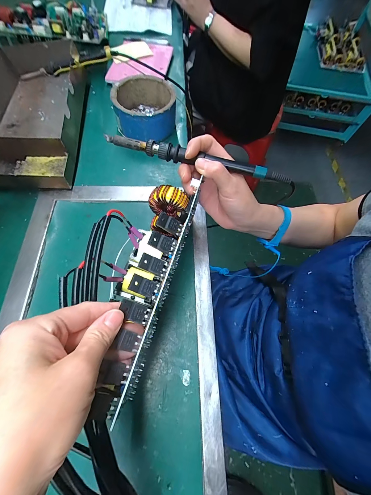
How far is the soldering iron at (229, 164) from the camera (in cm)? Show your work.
Edge pixels: (104, 135), (292, 183)
Physical size across the view: about 24.1 cm
Size in pixels = sqrt((292 - 104)^2 + (183 - 135)^2) = 194 px
Focal length: about 200 px
Depth = focal length * physical size / size in pixels = 200 * 24.1 / 194 = 24.8 cm
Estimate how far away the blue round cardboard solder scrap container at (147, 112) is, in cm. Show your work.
Edge pixels: (110, 98), (176, 98)
Physical size across the view: about 13.3 cm
Size in pixels = 176 - 110 = 66 px
Depth = focal length * physical size / size in pixels = 200 * 13.3 / 66 = 40.3 cm
